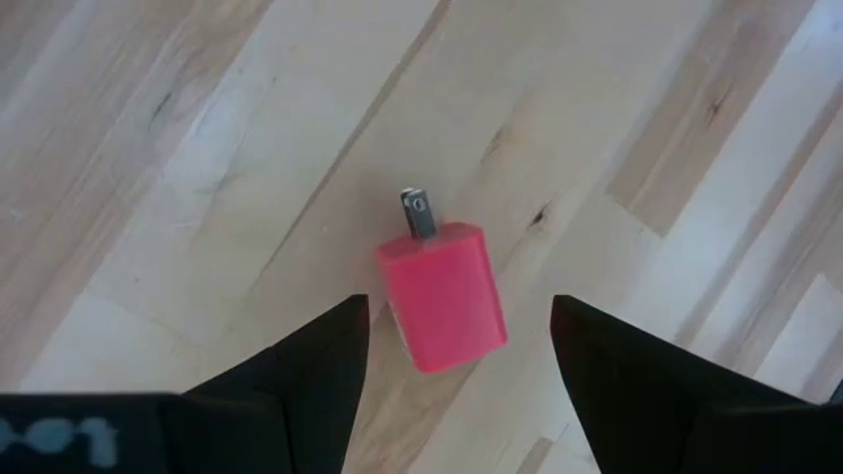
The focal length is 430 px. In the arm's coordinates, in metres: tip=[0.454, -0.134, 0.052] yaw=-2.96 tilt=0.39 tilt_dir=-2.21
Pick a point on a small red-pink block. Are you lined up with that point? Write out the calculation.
Small red-pink block: at (441, 302)
Where the gripper would land: (439, 299)
Gap right in the picture: about 0.002 m
Gap up in the picture: about -0.001 m
Picture right, in the arm's axes = (cos(yaw), sin(yaw)) = (cos(-2.96), sin(-2.96)) = (-0.984, -0.181)
Picture up, in the arm's axes = (-sin(yaw), cos(yaw)) = (0.181, -0.984)
Move = gap right * picture right + gap up * picture up = 0.002 * (-0.984, -0.181) + (-0.001) * (0.181, -0.984) = (-0.002, 0.001) m
Target = tip + move = (0.454, -0.134) + (-0.002, 0.001) = (0.452, -0.133) m
Distance to move = sqrt((-0.002)^2 + 0.001^2) = 0.002 m
Lined up (within 0.02 m)? 0.002 < 0.02, so yes
